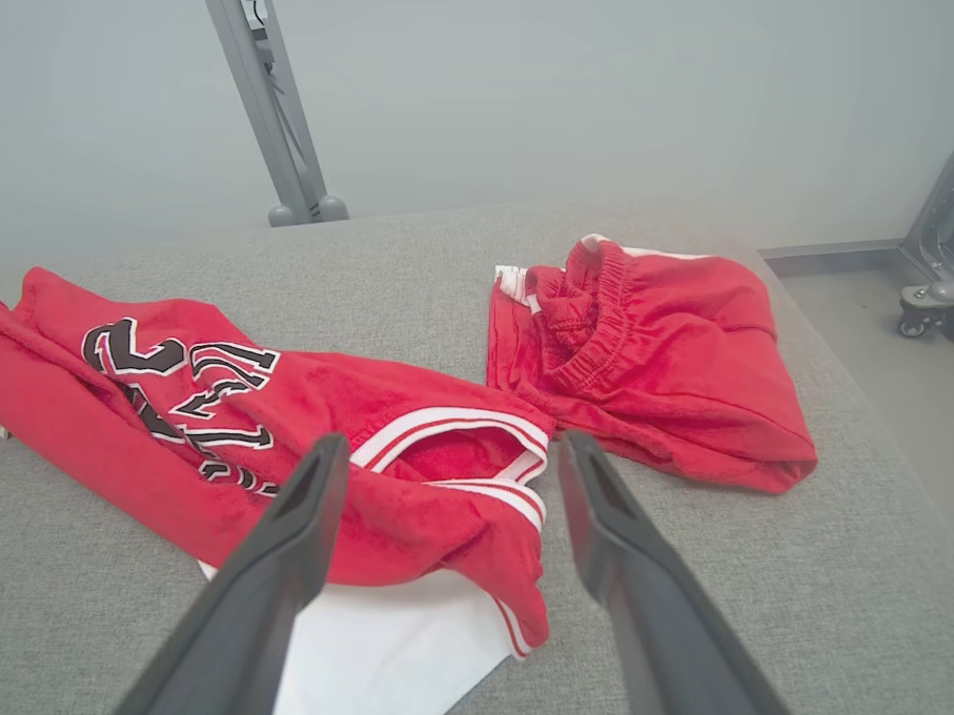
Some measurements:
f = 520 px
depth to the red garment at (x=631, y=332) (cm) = 27.8
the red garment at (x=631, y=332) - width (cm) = 16.4
